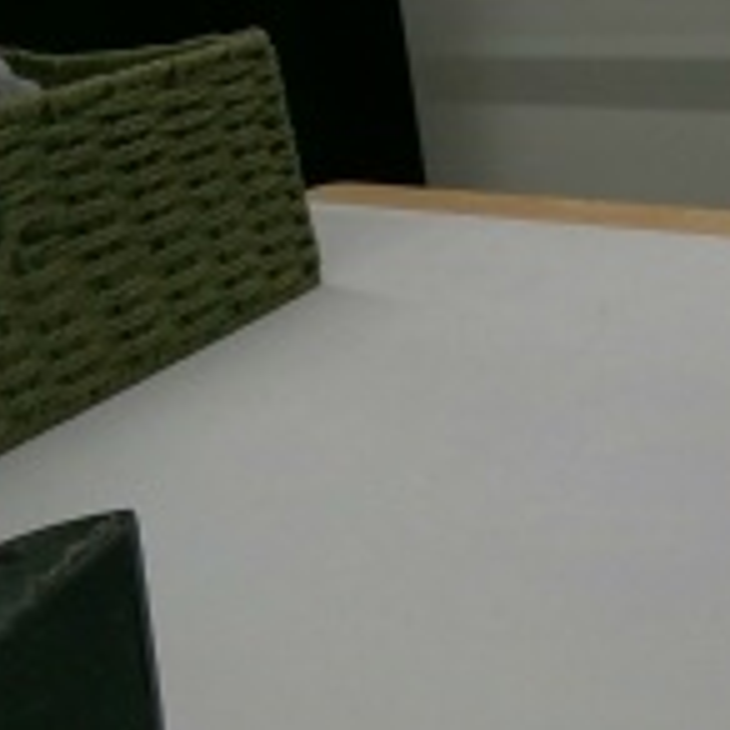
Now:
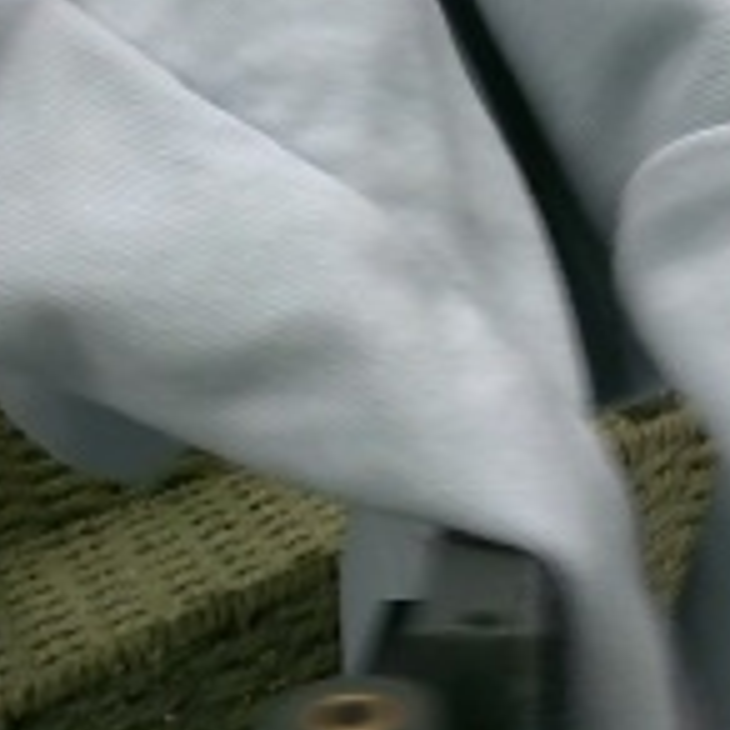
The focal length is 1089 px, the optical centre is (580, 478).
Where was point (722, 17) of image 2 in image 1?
out of view
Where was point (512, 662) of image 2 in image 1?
out of view
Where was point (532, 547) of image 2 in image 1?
out of view
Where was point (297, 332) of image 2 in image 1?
out of view
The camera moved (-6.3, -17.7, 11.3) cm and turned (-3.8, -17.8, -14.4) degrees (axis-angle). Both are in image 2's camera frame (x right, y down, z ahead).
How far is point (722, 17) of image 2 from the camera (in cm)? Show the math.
Same point in image 1: out of view, so can't triangulate
Depth by eye ≈ 10.7 cm
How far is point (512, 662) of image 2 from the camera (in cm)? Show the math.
Same point in image 1: out of view, so can't triangulate
Depth by eye ≈ 8.1 cm
